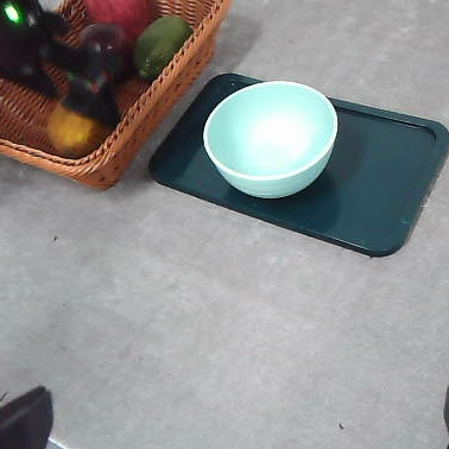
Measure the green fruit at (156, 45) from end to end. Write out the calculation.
Actual size ≈ 7.2 cm
Edges: (138, 69), (179, 17)
Size in pixels = √((179 − 138)² + (69 − 17)²) = 66 px
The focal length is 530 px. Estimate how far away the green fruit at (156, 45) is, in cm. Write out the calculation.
Depth = focal length × actual size ÷ size in pixels = 530 × 7.2 ÷ 66 = 57.8 cm
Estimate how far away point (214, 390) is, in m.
0.418
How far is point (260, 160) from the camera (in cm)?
52.2
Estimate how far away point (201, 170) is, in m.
0.537
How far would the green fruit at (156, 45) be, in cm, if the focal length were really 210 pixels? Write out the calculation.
Depth = focal length × actual size ÷ size in pixels = 210 × 7.2 ÷ 66 = 22.9 cm
